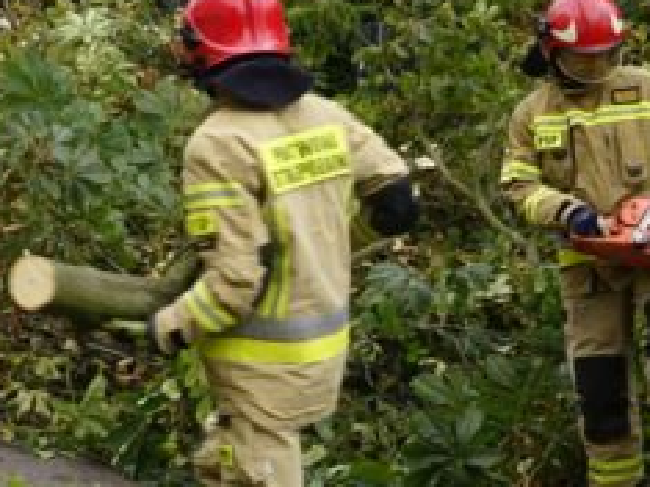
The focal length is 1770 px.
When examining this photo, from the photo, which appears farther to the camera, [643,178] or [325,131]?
[643,178]

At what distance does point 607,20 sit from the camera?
5733mm

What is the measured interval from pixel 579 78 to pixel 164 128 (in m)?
2.38

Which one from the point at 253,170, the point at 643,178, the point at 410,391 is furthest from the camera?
the point at 410,391

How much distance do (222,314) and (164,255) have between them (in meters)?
3.65

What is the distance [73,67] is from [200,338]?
5.38 meters

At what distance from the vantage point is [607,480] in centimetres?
584

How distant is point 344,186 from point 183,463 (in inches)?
105

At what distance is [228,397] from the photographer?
4028 mm

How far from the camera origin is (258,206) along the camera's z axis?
392cm

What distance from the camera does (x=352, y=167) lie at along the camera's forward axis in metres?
4.13

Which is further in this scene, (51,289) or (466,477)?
(466,477)

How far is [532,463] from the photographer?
611 centimetres

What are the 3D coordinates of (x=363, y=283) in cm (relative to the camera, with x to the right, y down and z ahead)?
(15, 16, 702)

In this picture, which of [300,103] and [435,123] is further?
[435,123]

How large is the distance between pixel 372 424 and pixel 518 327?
0.77 metres

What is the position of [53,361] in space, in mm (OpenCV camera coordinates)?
(-1148, 499, 7510)

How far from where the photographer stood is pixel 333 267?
13.3 feet

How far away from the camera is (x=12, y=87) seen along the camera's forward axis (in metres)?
7.30

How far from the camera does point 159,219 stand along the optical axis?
7.49 m

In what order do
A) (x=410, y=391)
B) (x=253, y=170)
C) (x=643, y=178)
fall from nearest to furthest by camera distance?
(x=253, y=170) < (x=643, y=178) < (x=410, y=391)

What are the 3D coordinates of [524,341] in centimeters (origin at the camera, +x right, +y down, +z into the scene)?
(74, 37, 659)

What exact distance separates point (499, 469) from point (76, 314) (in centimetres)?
228
